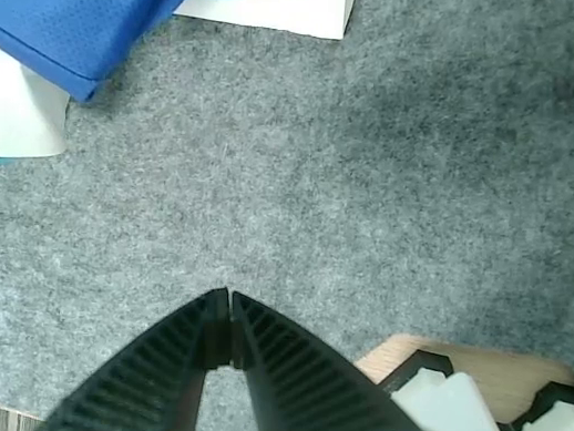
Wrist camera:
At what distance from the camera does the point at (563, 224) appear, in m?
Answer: 0.196 m.
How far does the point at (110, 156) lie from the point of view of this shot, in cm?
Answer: 20.8 cm.
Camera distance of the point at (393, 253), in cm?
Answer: 20.3 cm.
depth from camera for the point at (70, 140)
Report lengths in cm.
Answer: 20.8 cm.
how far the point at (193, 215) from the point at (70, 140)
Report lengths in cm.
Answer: 6.1 cm.
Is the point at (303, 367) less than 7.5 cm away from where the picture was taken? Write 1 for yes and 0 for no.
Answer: 0
